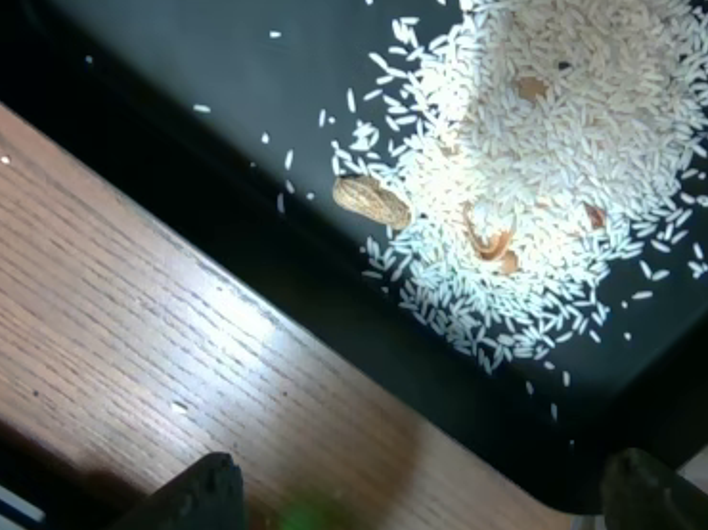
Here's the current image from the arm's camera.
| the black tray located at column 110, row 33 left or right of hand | left |
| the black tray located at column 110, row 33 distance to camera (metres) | 0.201 |
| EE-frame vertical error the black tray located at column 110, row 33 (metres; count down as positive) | -0.052 |
